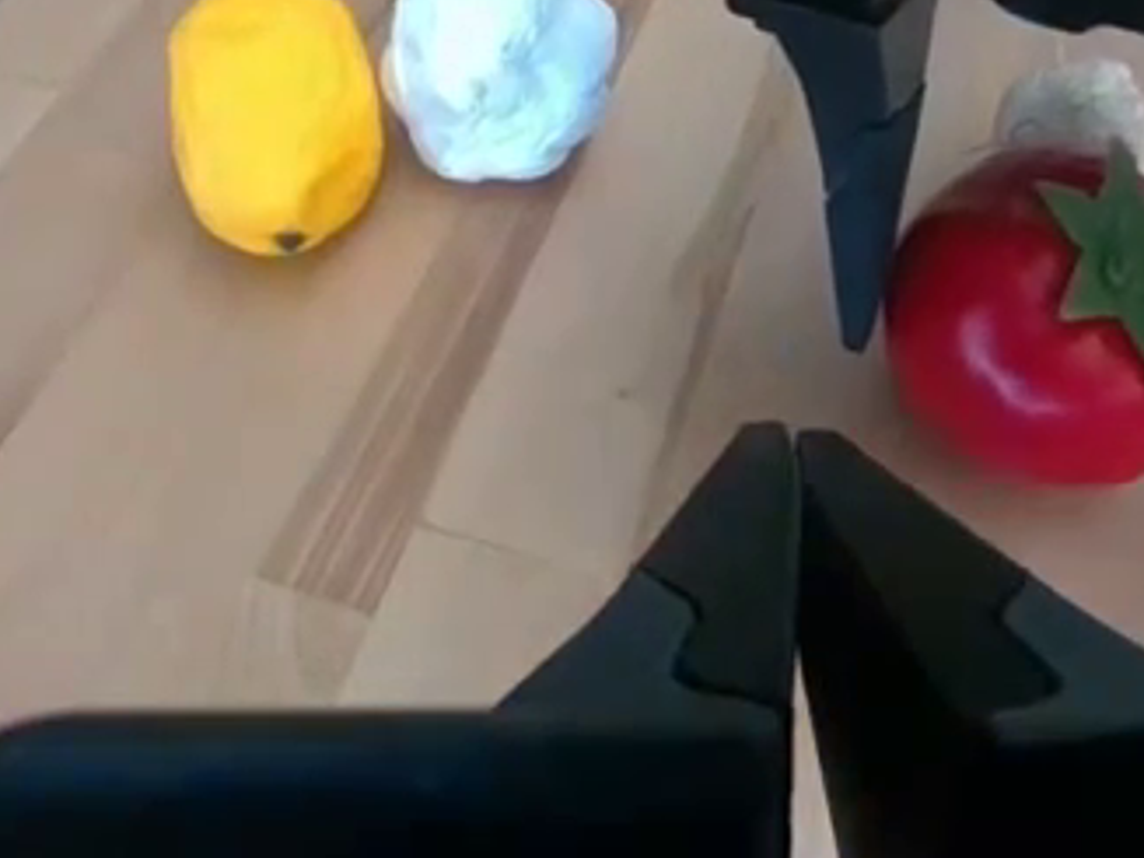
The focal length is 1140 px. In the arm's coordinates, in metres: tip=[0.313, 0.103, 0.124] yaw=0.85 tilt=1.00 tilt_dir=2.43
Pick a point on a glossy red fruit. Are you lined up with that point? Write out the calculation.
Glossy red fruit: pixel (1051, 306)
Going straight down, the gripper lands at: (754, 789)
Gap right in the picture: about 0.053 m
Gap up in the picture: about 0.069 m
Picture right, in the arm's axes = (cos(yaw), sin(yaw)) = (cos(0.85), sin(0.85)) = (0.660, 0.751)
Picture up, in the arm's axes = (-sin(yaw), cos(yaw)) = (-0.751, 0.660)
Move = gap right * picture right + gap up * picture up = 0.053 * (0.660, 0.751) + 0.069 * (-0.751, 0.660) = (-0.017, 0.085) m
Goal = tip + move = (0.313, 0.103) + (-0.017, 0.085) = (0.296, 0.188) m
Distance to move = sqrt((-0.017)^2 + 0.085^2) = 0.087 m
Lined up (within 0.02 m)? 0.087 >= 0.02, so no
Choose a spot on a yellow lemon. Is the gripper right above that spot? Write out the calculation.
Yellow lemon: pixel (274, 85)
Going straight down, the gripper lands at: (754, 789)
Gap right in the picture: about -0.106 m
Gap up in the picture: about 0.132 m
Picture right, in the arm's axes = (cos(yaw), sin(yaw)) = (cos(0.85), sin(0.85)) = (0.660, 0.751)
Picture up, in the arm's axes = (-sin(yaw), cos(yaw)) = (-0.751, 0.660)
Move = gap right * picture right + gap up * picture up = -0.106 * (0.660, 0.751) + 0.132 * (-0.751, 0.660) = (-0.169, 0.008) m
Goal = tip + move = (0.313, 0.103) + (-0.169, 0.008) = (0.144, 0.111) m
Distance to move = sqrt((-0.169)^2 + 0.008^2) = 0.169 m
Lined up (within 0.02 m)? 0.169 >= 0.02, so no
